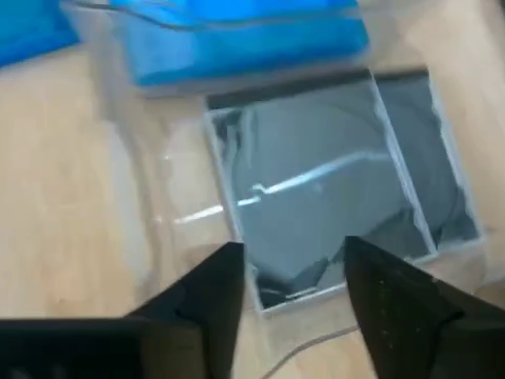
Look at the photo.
[request] Along the approach axis, how far is the grey square jewel case seen at (x=335, y=190) ahead of the jaws, in inches? Round it.
[reply] 6 in
[request] From the wrist camera, does the grey square jewel case seen at (x=335, y=190) show up left or right of the gripper?
[reply] right
